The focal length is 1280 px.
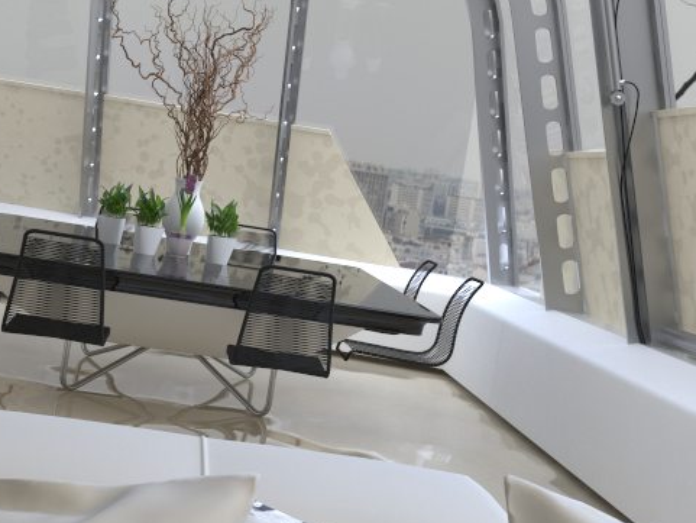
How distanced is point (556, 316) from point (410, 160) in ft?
8.27

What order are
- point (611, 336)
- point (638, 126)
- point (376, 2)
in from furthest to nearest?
point (376, 2) > point (611, 336) > point (638, 126)

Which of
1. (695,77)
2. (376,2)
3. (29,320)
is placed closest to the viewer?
(29,320)

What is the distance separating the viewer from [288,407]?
7343 mm

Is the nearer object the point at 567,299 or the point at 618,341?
the point at 618,341

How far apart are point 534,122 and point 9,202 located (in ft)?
15.6

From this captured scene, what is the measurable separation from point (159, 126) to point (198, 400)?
3666mm

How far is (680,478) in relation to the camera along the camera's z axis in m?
5.19

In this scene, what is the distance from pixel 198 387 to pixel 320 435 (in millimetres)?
1127

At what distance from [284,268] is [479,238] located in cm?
488

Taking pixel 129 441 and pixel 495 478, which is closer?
pixel 129 441

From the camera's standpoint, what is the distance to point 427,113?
992cm

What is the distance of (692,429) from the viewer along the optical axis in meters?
5.15

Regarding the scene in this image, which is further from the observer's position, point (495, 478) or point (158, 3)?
point (158, 3)

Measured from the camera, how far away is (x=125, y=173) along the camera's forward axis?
10389mm

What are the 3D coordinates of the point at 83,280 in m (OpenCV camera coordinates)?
(-1.21, 0.09, 5.84)

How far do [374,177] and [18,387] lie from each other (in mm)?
4204

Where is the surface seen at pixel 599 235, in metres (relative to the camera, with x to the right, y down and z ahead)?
(1.51, -0.16, 7.72)

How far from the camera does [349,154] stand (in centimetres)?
1011

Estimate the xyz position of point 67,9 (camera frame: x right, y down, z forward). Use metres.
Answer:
(-2.23, -2.00, 10.10)

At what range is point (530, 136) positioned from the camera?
320 inches

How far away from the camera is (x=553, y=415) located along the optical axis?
6924 mm

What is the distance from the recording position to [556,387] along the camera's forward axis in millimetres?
6944
